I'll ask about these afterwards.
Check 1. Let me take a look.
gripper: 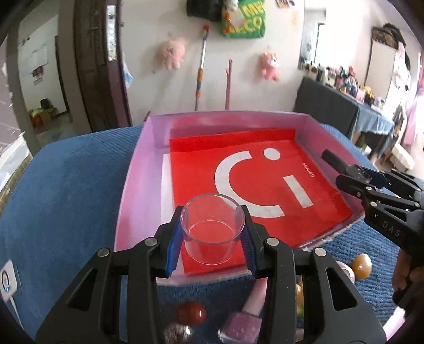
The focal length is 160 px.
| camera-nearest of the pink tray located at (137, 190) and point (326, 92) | pink tray located at (137, 190) |
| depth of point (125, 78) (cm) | 63 |
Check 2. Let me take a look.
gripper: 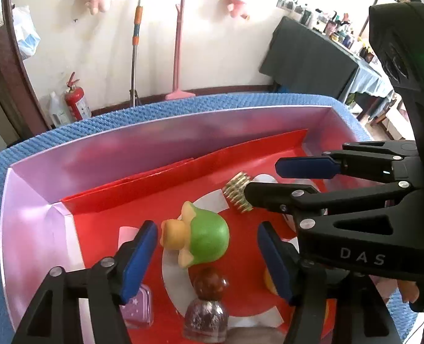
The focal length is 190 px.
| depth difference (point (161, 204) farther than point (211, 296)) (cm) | 5 |
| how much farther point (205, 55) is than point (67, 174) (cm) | 97 |
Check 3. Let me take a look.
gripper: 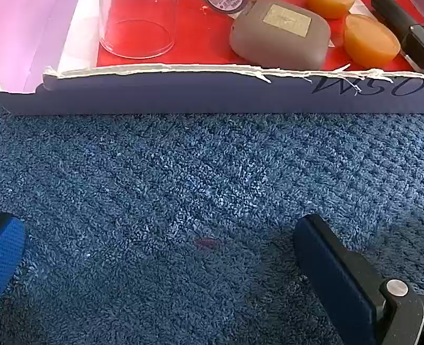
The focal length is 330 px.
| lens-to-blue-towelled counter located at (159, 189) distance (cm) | 12 |
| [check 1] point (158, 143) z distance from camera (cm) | 28 |
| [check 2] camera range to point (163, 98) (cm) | 125 |
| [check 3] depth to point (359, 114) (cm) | 15 |
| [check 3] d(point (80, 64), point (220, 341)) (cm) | 14 |
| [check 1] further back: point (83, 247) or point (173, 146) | point (173, 146) |
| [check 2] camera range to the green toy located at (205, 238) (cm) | 12 |
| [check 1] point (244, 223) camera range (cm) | 9 |
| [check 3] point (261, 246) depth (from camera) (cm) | 12 |
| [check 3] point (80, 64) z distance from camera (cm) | 15 |
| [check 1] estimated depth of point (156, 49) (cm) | 88 |
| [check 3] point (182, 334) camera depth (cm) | 10 |
